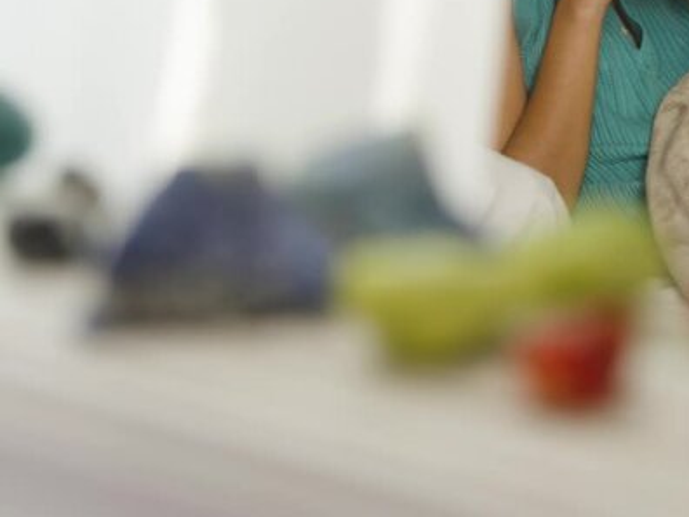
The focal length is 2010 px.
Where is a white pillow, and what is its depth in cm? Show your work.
Position in the image: (519, 201)
Opposite edges: (484, 152), (557, 227)
Apparent span = √((557 - 484)² + (227 - 152)²) = 105 px
Actual span ≈ 14.2 cm
Distance from the camera = focal length · actual span / apparent span = 2010 · 14.2 / 105 = 271.8 cm
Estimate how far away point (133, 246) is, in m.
2.68
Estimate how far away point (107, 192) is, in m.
2.74
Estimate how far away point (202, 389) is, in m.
2.55
